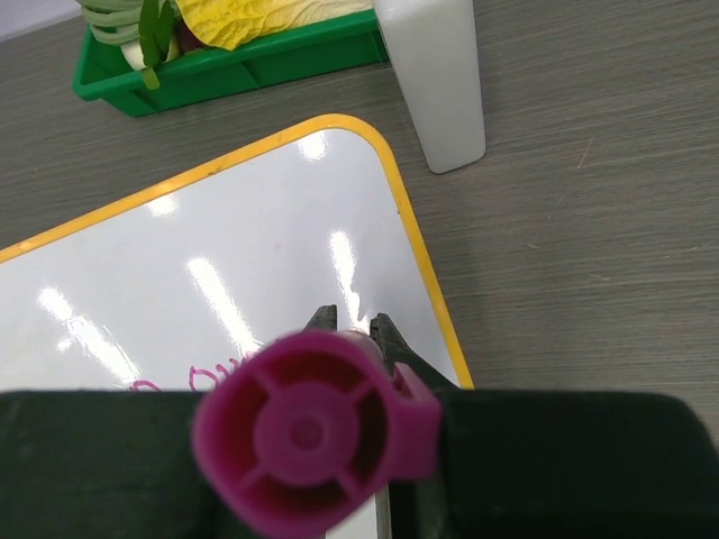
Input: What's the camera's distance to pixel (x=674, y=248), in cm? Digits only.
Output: 28.4
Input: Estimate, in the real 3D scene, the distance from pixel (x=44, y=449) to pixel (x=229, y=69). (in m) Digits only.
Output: 0.423
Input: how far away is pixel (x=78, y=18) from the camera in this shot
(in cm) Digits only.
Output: 57.1
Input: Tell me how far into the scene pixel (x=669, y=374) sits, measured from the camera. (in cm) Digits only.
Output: 26.7
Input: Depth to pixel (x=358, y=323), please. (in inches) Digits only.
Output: 7.9
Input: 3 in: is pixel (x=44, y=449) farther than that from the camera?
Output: no
